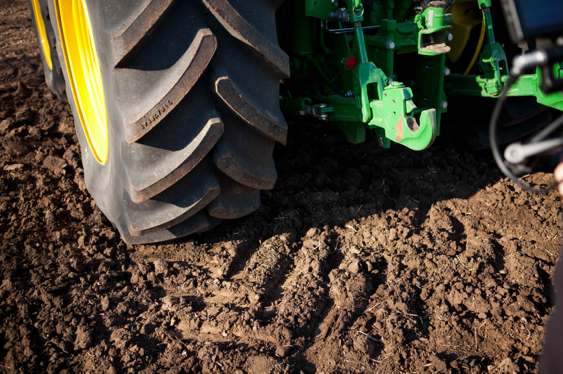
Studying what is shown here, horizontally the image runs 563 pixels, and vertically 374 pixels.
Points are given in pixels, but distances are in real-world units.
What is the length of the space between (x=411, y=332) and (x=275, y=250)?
740 millimetres

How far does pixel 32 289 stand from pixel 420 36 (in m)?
2.13

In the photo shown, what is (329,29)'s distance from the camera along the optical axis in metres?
2.26

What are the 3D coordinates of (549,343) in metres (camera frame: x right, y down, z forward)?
(0.67, 0.39, 1.15)

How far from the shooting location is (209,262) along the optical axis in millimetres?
2236

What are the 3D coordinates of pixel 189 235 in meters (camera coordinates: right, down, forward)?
(-0.47, 0.25, 2.37)

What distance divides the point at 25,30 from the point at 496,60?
5293mm

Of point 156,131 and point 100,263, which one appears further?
point 100,263

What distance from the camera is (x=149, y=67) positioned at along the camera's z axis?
1.71m

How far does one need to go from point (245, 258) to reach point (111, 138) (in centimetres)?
84

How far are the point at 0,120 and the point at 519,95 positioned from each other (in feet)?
11.5

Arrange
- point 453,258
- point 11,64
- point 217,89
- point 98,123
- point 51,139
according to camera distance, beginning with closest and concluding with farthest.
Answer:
1. point 217,89
2. point 453,258
3. point 98,123
4. point 51,139
5. point 11,64

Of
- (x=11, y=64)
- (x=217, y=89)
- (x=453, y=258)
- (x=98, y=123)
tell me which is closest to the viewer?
(x=217, y=89)

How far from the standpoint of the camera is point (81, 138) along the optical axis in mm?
2668

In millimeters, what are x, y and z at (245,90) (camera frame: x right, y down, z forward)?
(-142, -378, 1816)

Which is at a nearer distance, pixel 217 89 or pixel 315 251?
pixel 217 89

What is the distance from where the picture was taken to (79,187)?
2.78m

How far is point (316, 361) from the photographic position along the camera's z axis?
1.72 metres

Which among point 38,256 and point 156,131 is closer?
point 156,131

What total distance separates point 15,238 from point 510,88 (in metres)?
2.64

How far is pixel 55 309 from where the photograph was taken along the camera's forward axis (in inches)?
76.4

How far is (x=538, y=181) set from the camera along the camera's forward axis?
276 centimetres

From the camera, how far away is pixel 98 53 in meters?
1.89
